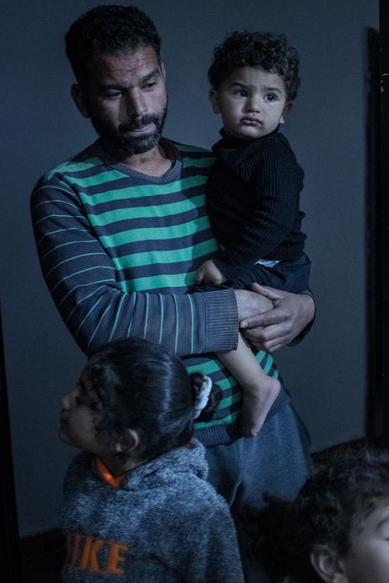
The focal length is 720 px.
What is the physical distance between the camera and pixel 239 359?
143cm

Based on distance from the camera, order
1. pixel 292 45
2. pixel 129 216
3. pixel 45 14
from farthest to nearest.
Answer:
pixel 292 45 → pixel 45 14 → pixel 129 216

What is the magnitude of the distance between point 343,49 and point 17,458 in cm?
246

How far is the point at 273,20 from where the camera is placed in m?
3.29

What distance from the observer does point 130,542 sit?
1285 mm

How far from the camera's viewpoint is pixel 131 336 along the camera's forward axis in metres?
1.30

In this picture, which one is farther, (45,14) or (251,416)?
(45,14)

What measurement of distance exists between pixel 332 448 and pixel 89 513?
2.69 metres

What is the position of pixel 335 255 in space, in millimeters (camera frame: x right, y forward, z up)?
(722, 3660, 186)

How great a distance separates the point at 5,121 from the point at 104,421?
5.82ft

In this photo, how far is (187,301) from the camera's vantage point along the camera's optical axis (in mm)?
1344

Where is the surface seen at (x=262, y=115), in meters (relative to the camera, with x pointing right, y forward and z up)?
(0.15, 1.60, 0.40)

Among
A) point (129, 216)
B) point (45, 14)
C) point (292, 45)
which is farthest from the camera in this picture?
point (292, 45)

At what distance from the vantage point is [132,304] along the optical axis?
51.3 inches

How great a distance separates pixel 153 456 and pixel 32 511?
1.87 m

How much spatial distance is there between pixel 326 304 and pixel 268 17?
4.70 ft

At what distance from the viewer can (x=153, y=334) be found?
1309mm

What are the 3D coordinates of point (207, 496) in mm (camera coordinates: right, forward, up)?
(23, 1289, -366)

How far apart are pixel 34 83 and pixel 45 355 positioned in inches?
42.8

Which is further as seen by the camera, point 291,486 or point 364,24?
point 364,24

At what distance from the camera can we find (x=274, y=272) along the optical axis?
1.58 metres

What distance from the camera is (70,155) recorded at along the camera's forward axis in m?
2.84
